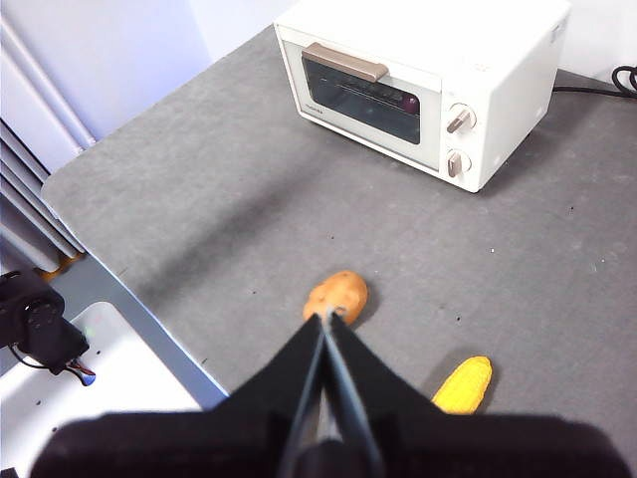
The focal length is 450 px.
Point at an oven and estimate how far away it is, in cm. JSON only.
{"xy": [497, 60], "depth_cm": 52.6}
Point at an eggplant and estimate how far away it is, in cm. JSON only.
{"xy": [409, 103], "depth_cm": 60.2}
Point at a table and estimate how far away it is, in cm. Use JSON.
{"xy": [250, 198], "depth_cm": 74.2}
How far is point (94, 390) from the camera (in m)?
0.58
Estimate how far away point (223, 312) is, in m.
0.62
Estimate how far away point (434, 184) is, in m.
0.70
